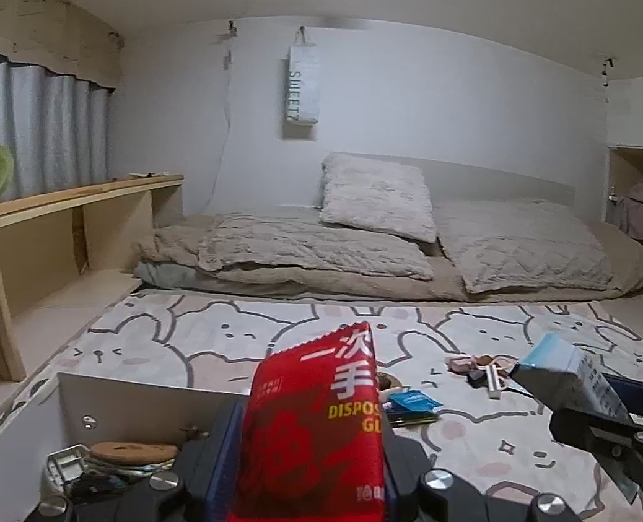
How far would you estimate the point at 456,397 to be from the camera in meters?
0.59

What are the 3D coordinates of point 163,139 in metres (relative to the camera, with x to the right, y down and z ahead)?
(-0.599, -0.492, 1.346)

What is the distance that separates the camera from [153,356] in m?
0.64

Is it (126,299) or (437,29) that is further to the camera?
(437,29)

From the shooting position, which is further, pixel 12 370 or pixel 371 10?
pixel 371 10

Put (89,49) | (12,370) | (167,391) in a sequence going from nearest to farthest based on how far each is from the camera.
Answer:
(167,391), (12,370), (89,49)

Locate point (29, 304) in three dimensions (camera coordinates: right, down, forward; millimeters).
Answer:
(-744, 85, 762)

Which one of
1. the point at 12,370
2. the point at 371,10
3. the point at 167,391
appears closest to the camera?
the point at 167,391

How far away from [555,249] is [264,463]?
134.2 centimetres

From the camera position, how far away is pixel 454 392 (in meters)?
0.61

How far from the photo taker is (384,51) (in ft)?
4.30

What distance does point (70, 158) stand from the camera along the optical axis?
101.7cm

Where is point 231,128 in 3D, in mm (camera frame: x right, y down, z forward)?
(-328, -509, 1359)

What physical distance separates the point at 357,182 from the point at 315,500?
120.7 cm

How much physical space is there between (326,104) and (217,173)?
19.16 inches

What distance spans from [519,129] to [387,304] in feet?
3.44

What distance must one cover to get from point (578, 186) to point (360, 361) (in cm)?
188.6

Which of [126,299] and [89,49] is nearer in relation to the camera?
[126,299]

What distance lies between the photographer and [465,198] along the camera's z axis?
147.0 cm

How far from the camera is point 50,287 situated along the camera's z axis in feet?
2.84

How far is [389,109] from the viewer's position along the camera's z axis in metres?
1.37

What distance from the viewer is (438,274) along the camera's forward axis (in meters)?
1.11

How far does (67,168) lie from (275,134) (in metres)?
0.76
